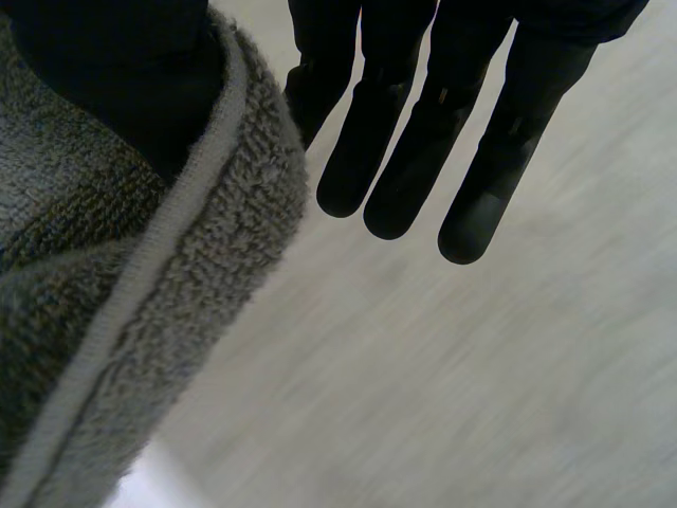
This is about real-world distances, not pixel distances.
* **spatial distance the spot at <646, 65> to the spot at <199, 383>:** 72.6 cm
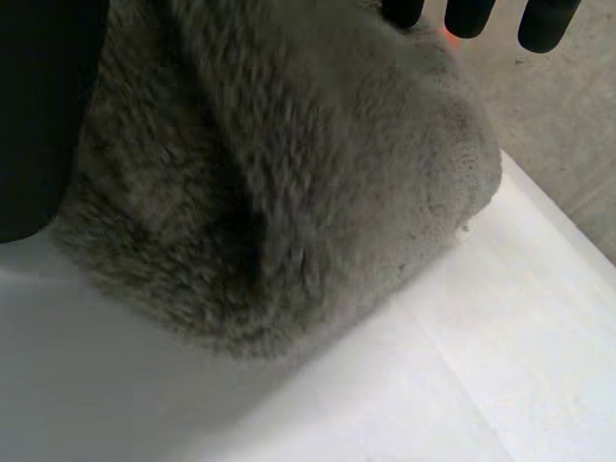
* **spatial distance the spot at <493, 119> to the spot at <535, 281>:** 46.7 cm
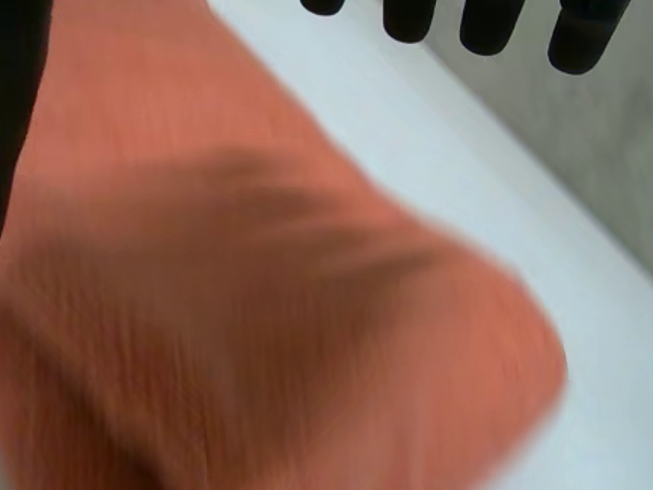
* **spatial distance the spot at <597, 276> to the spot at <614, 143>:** 18.7 cm
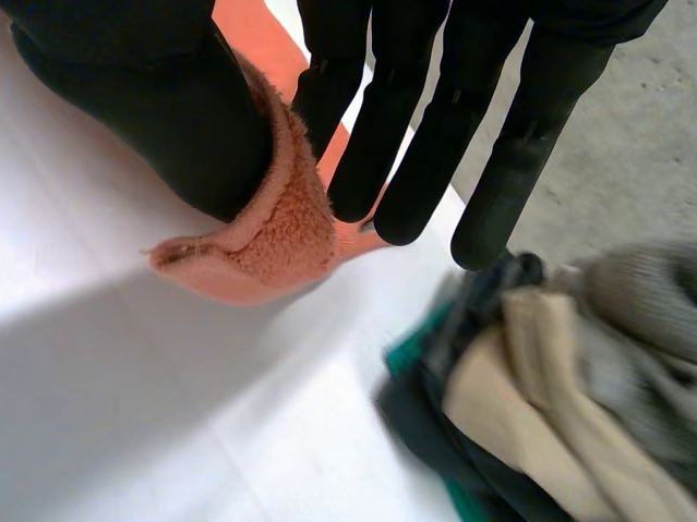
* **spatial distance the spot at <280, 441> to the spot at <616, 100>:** 56.4 cm
